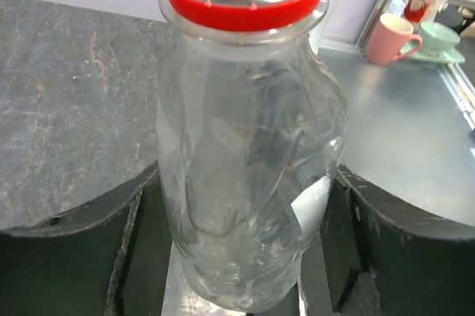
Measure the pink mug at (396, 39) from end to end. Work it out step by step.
Physical size ~ 11.6 cm
Endpoints: (384, 64), (406, 20)
Size in the image = sqrt((406 - 384)**2 + (64 - 20)**2) = 49 px
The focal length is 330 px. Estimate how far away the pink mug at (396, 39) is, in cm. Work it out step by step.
Distance from the camera = focal length * physical size / size in the image = 330 * 11.6 / 49 = 78.1 cm
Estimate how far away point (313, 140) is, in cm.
8.1
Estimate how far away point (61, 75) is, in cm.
59.5
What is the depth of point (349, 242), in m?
0.096
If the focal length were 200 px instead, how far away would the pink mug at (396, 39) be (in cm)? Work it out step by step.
Distance from the camera = focal length * physical size / size in the image = 200 * 11.6 / 49 = 47.3 cm
